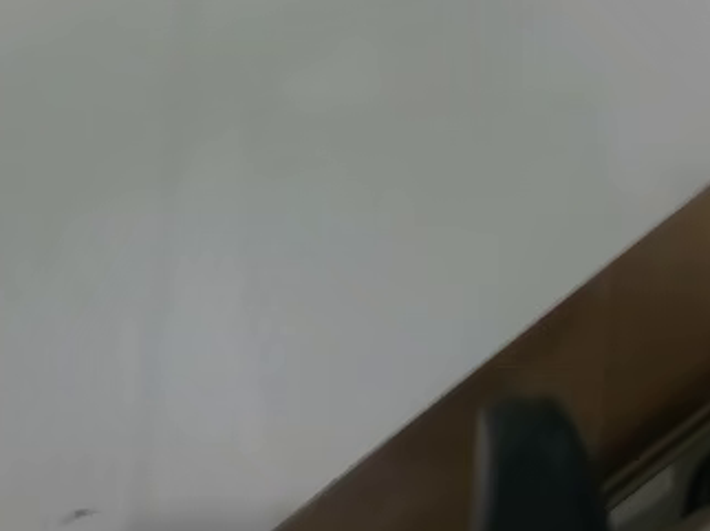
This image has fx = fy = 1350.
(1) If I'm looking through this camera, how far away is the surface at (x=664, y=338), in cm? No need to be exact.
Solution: 41 cm.
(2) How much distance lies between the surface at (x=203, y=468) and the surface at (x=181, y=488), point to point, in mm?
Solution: 8 mm.
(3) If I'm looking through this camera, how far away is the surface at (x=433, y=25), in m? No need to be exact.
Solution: 0.40 m.
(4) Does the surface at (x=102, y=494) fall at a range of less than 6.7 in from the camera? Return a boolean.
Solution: False
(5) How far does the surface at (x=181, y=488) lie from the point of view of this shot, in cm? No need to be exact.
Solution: 38 cm.
